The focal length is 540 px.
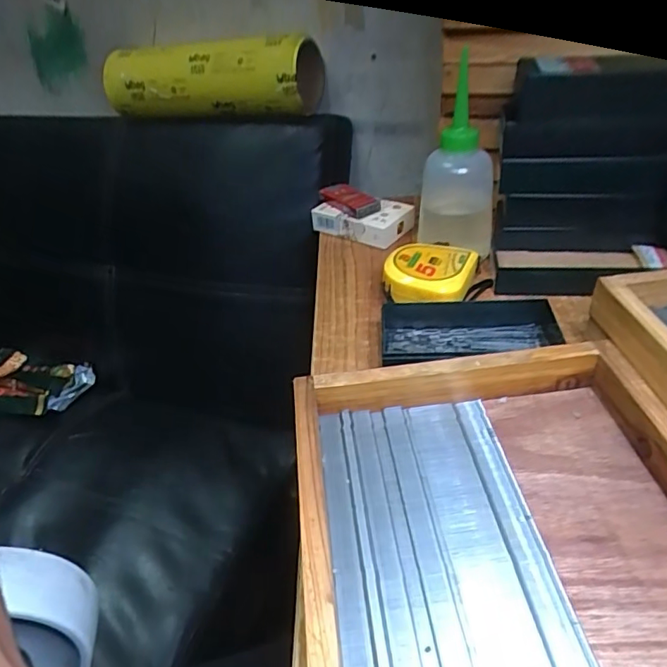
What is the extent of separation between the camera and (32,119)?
1029 mm

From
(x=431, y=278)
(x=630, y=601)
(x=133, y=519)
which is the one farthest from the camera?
(x=133, y=519)

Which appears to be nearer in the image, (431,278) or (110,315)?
(431,278)

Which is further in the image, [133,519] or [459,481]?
[133,519]

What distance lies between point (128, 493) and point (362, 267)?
0.488 meters

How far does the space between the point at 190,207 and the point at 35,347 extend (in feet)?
1.817

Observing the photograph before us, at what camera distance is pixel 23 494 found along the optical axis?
750 millimetres

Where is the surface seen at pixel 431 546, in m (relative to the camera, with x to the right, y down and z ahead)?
(0.049, 0.105, 0.265)

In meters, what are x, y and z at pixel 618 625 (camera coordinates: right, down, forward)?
(0.123, 0.126, 0.231)

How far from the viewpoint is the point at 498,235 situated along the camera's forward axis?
479 mm

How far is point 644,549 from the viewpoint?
25.7 centimetres

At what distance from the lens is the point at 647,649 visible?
0.223m

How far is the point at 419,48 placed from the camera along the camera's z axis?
2.074 feet

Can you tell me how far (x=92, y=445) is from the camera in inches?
32.35

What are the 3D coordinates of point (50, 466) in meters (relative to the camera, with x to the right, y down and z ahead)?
(-0.420, 0.197, 0.797)

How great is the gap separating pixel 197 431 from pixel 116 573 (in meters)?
0.231

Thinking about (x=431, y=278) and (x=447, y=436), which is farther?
(x=431, y=278)

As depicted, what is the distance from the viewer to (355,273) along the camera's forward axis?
49.0cm

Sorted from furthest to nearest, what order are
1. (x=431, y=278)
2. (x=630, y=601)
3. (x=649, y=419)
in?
(x=431, y=278), (x=649, y=419), (x=630, y=601)

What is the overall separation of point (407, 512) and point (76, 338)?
998 mm

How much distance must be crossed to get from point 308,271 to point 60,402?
0.515 metres

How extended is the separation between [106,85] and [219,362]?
1.694ft

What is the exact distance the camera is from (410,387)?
1.098ft
